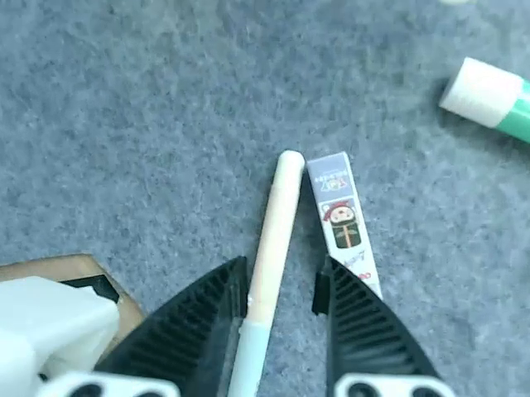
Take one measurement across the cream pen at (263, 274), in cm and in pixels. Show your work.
Physical size ≈ 1.2 cm
Endpoints: (253, 272), (282, 278)
Size in pixels = √((282 - 253)² + (278 - 272)²) = 30 px
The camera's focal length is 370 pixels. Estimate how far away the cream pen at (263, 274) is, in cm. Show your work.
Distance from the camera = focal length × physical size / size in pixels = 370 × 1.2 / 30 = 14.8 cm
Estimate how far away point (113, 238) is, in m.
0.176
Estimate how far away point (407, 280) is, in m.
0.154
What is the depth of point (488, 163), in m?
0.154
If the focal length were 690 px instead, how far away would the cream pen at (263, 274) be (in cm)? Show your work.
Distance from the camera = focal length × physical size / size in pixels = 690 × 1.2 / 30 = 27.6 cm
